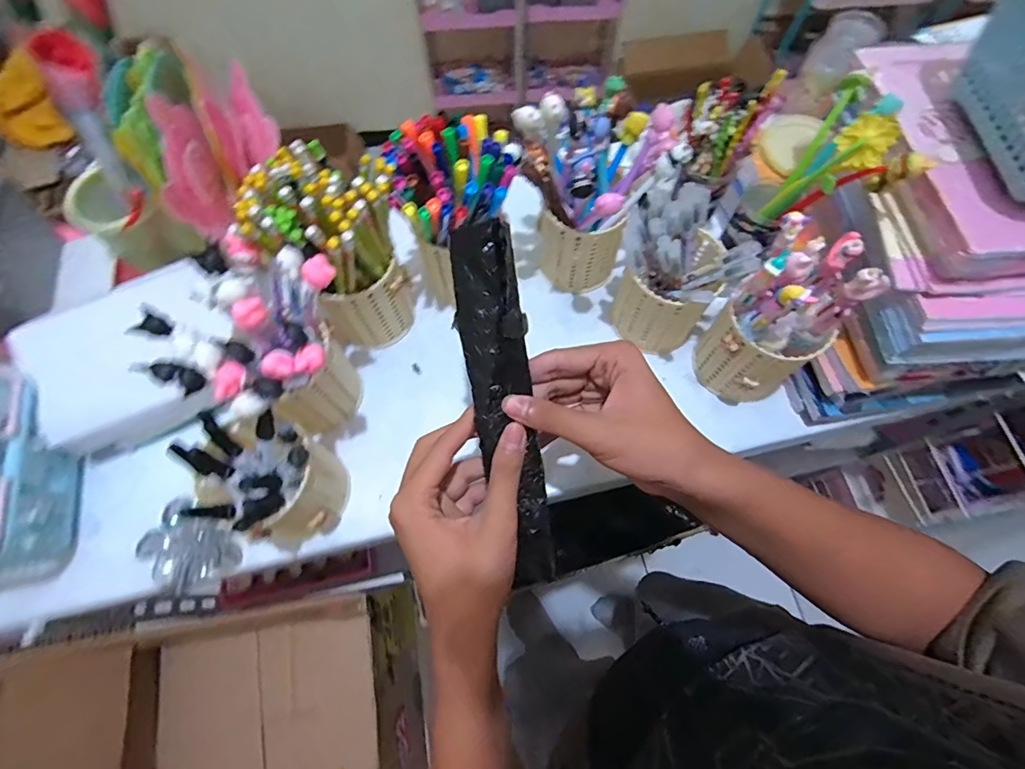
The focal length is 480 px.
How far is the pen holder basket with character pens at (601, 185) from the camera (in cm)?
43.9
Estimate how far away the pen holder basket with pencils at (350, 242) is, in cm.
42.1
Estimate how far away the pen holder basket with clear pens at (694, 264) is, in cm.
44.0
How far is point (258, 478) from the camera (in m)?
0.344
